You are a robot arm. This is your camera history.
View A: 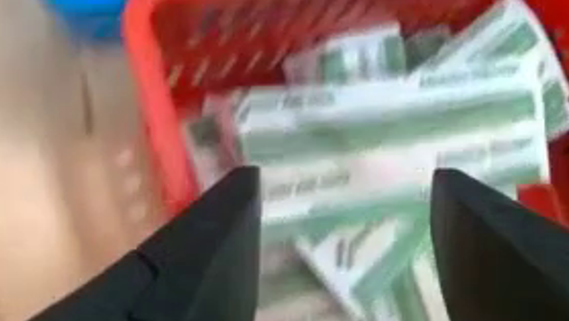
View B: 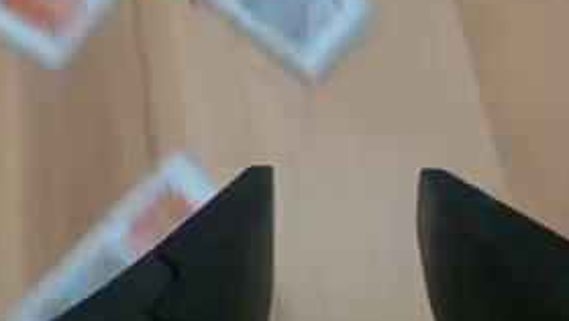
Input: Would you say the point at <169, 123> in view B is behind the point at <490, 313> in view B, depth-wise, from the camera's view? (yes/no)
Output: yes
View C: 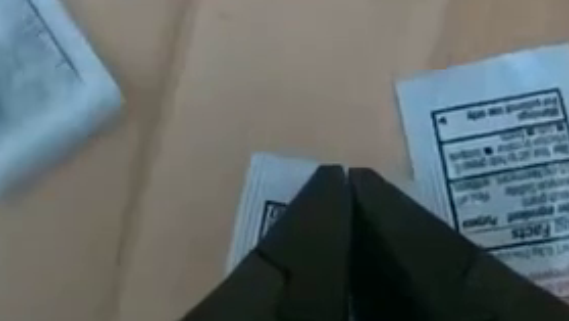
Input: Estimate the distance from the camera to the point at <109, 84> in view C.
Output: 4.1 inches
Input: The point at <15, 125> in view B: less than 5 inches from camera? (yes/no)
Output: no
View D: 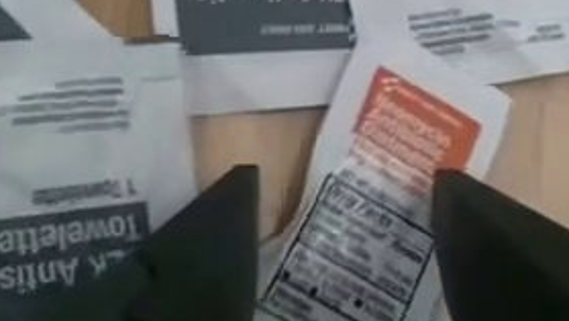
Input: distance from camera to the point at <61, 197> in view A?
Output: 6.3 inches
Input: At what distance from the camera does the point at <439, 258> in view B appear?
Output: 3.8 inches
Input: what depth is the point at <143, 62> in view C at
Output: 4.1 inches
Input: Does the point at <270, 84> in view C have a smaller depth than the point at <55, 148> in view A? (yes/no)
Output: yes
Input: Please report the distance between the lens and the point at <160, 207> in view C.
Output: 4.1 inches
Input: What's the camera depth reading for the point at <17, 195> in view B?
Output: 6.8 inches
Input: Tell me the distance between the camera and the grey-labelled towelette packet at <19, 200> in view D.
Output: 4.1 inches
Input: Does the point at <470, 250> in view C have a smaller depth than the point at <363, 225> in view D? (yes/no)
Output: yes
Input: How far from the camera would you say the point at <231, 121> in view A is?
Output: 6.2 inches
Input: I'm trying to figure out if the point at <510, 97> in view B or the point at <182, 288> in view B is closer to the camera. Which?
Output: the point at <182, 288> in view B
